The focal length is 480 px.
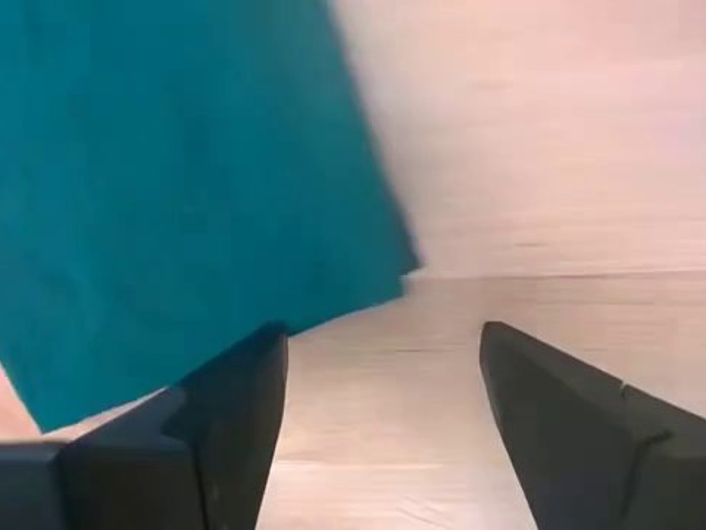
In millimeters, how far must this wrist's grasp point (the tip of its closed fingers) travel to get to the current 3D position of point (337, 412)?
32

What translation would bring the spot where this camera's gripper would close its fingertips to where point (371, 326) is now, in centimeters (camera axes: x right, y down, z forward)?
(-0.4, -0.2, 1.3)

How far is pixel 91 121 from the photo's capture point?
4.63 inches

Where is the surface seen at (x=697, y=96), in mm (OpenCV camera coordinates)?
(75, -36, 103)

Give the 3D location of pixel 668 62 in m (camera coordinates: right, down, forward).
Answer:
(0.068, -0.044, 0.102)

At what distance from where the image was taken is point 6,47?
0.388 ft

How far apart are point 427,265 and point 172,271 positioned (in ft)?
0.21

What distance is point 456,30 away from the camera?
0.11m

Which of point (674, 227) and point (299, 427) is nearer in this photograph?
point (674, 227)

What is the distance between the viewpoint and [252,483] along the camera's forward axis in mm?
78

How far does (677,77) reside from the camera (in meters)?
0.10

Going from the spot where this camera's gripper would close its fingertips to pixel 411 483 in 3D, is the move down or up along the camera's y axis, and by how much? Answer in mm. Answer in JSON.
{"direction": "down", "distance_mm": 41}

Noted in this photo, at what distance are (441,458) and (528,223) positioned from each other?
0.07 meters

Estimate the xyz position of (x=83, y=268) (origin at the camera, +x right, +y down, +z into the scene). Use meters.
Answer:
(-0.072, 0.001, 0.125)

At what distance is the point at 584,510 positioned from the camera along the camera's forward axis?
0.07 meters

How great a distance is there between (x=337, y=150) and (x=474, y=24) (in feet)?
0.14

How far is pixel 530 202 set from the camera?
0.367 ft

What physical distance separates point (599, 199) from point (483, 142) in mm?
30

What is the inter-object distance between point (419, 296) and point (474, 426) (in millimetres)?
37

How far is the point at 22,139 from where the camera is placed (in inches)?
4.79

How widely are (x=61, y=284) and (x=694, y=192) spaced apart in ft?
0.52

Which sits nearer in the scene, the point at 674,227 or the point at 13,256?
the point at 674,227

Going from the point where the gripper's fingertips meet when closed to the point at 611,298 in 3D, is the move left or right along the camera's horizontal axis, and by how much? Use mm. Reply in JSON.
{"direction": "right", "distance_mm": 52}

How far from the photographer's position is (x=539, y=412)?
0.08 m

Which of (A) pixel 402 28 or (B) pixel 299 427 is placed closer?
(A) pixel 402 28
